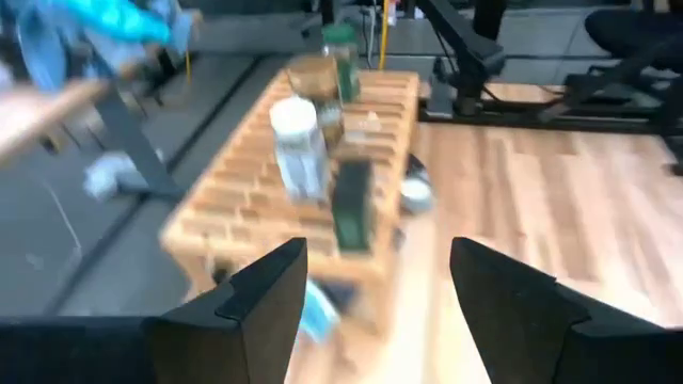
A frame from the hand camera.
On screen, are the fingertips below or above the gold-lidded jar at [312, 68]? below
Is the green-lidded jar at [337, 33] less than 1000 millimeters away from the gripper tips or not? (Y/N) Y
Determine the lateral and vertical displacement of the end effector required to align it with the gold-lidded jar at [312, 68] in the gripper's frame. left: 50 millimeters, up: 57 millimeters
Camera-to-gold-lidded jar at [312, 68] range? ~413 millimeters
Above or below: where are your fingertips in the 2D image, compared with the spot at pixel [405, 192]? below
